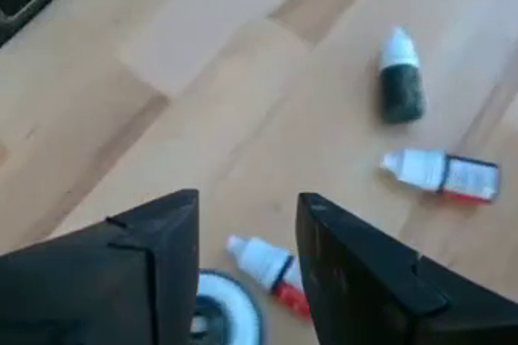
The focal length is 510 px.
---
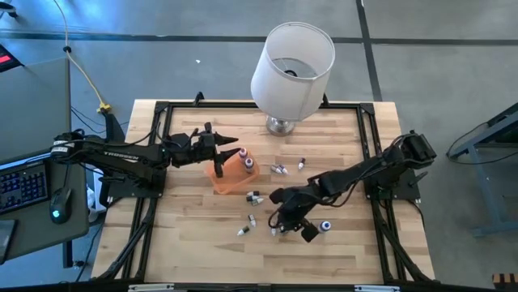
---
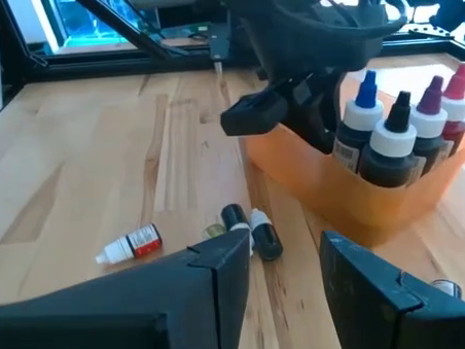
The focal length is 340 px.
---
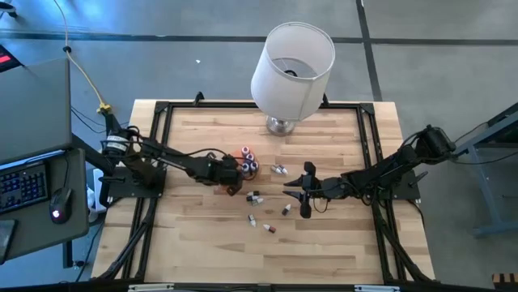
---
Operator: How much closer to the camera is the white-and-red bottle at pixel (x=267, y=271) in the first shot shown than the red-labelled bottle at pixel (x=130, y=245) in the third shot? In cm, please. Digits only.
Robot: 4
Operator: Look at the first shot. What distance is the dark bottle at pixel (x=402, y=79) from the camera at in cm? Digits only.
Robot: 24
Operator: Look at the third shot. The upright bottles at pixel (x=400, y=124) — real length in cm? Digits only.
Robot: 6
